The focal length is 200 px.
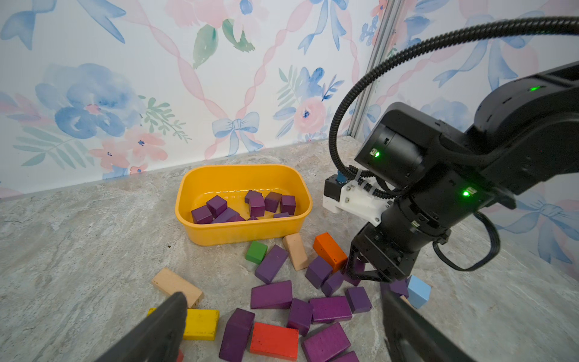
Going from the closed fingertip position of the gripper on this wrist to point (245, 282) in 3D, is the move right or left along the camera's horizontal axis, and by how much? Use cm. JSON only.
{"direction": "left", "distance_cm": 6.4}

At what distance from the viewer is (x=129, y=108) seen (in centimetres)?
43.6

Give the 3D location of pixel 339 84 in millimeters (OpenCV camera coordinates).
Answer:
(190, -327, 711)

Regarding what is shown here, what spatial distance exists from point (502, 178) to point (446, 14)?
643mm

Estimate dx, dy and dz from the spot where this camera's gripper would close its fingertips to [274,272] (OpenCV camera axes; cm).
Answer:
(-1.8, 8.4, 23.4)

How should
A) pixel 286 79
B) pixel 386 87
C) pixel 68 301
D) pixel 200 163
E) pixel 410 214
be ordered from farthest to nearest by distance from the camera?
pixel 386 87 → pixel 286 79 → pixel 200 163 → pixel 68 301 → pixel 410 214

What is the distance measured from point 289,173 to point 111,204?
1.209 ft

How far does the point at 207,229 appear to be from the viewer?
1.043 ft

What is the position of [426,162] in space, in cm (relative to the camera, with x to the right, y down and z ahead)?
(13.0, -1.8, 18.7)

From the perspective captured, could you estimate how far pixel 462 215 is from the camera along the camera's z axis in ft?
0.62

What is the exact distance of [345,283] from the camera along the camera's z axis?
0.35 m

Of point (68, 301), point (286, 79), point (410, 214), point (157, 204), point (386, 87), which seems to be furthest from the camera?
point (386, 87)

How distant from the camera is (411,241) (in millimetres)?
225

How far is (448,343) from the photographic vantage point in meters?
0.06

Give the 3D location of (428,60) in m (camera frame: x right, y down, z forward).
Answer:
(0.427, -0.343, 0.603)

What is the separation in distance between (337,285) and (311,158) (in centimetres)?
39.5

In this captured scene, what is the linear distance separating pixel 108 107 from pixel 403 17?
33.07 inches

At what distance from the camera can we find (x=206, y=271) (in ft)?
1.08

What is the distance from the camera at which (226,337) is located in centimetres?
25.1

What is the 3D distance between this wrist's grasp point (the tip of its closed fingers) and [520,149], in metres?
0.18

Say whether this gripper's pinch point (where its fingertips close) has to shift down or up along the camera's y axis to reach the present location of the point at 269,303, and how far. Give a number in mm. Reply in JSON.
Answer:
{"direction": "down", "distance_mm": 111}

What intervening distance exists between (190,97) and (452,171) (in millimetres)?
521

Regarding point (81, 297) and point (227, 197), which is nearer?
point (81, 297)

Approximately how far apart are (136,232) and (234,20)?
0.46m

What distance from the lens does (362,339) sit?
286 millimetres

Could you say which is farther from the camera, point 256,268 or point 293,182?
point 293,182

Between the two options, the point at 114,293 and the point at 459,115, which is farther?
the point at 459,115
